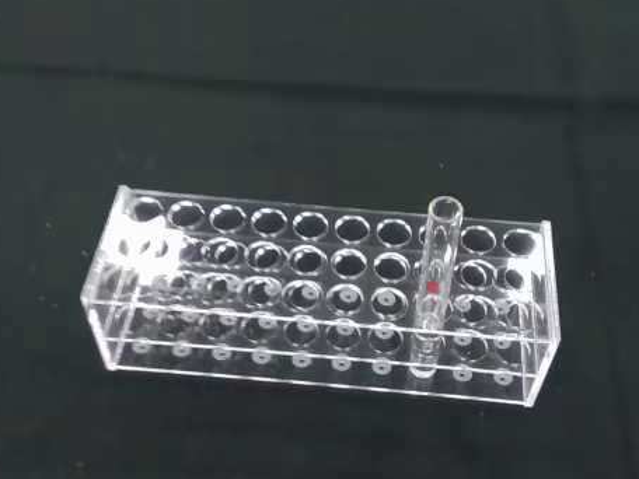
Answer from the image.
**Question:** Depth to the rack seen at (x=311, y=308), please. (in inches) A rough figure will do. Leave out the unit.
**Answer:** 19

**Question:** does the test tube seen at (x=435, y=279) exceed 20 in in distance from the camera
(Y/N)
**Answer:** N

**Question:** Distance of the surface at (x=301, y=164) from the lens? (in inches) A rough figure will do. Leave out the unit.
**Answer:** 24

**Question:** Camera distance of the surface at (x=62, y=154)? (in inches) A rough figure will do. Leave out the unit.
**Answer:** 24

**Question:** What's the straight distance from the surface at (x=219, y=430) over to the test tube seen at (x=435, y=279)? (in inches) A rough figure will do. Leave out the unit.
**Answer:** 6

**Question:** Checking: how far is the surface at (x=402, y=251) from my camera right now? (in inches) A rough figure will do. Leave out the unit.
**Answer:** 19

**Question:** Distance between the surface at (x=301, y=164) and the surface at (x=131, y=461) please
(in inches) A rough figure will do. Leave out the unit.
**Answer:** 9

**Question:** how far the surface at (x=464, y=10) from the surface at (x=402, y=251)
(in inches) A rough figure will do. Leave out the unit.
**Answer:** 13

